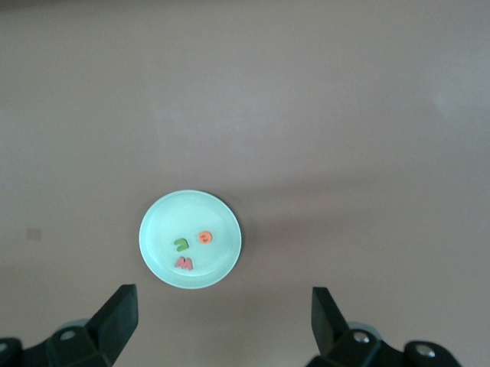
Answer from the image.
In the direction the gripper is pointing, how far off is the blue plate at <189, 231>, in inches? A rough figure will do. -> 17 inches.
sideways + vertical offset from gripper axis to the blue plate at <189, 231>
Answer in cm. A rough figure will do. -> 10 centimetres to the left, 8 centimetres down.
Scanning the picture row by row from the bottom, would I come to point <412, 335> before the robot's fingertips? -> Yes.
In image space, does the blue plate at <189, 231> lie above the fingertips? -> Yes.
